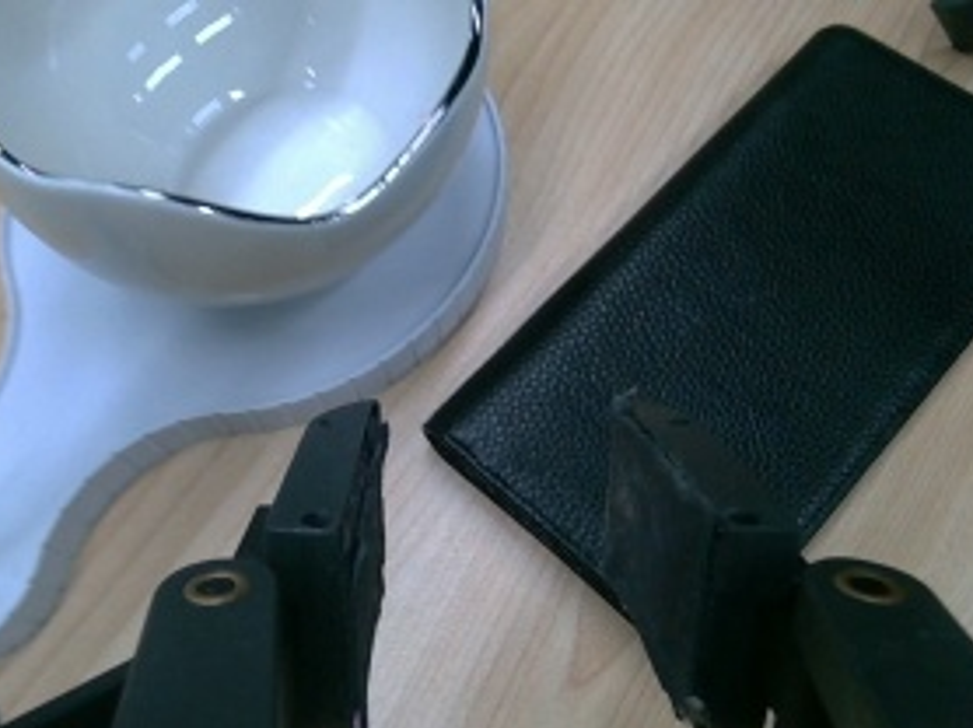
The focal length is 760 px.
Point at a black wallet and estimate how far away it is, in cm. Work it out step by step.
Pixel: (782, 302)
Endpoints: (655, 195), (892, 432)
Span in pixels = √((892 - 655)² + (432 - 195)²) = 335 px
Real span ≈ 9.3 cm
Depth = focal length × real span / span in pixels = 760 × 9.3 / 335 = 21.1 cm
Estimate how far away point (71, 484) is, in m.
0.21
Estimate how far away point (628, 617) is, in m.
0.20
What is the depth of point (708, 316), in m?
0.21
